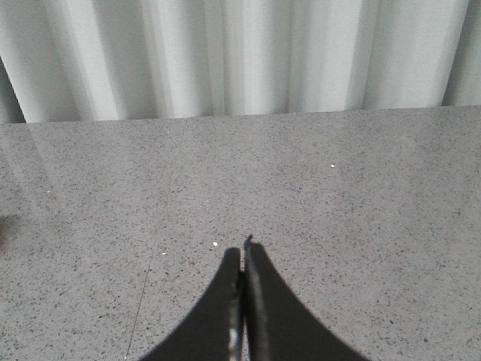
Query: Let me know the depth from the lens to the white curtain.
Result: Measured from the camera, the white curtain is 61.6 cm away.
